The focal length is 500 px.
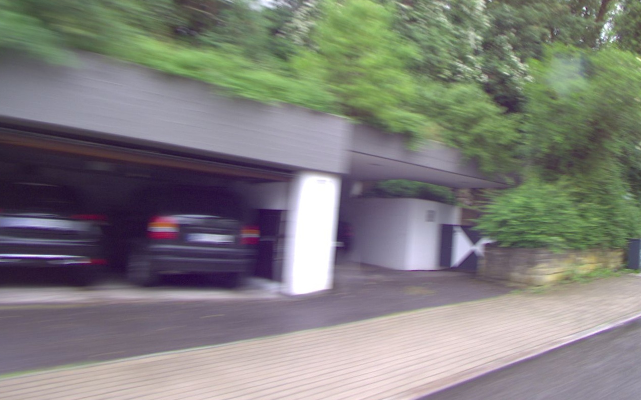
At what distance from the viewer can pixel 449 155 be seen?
10.3 meters

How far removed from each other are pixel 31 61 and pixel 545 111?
864cm

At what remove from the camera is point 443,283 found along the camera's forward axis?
9.35 meters

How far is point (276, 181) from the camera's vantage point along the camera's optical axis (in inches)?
352

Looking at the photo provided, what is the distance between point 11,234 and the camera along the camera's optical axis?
21.3 ft

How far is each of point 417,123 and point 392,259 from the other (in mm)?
3885

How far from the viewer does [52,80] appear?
18.9 ft

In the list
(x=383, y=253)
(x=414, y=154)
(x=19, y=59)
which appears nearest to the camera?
(x=19, y=59)

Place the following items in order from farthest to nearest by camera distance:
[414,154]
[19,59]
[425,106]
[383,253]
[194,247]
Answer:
[383,253] → [425,106] → [414,154] → [194,247] → [19,59]

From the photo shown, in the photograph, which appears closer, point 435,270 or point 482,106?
point 482,106

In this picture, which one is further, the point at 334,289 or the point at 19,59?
the point at 334,289

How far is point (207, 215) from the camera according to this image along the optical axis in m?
7.73

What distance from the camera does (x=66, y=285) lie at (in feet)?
23.4

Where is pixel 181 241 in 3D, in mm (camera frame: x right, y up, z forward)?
(-2043, -596, 7556)

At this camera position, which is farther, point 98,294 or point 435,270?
point 435,270

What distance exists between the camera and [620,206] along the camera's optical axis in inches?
446

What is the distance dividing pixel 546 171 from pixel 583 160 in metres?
0.80

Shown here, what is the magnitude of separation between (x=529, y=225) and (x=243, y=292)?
563cm

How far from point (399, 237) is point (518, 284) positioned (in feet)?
10.8

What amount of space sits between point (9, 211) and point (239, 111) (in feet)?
10.2

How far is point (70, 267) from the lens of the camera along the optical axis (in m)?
7.46

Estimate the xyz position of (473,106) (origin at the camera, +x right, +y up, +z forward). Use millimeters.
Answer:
(3455, 2020, 11058)

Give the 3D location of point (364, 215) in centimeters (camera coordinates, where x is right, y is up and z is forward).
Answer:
(119, -40, 1333)
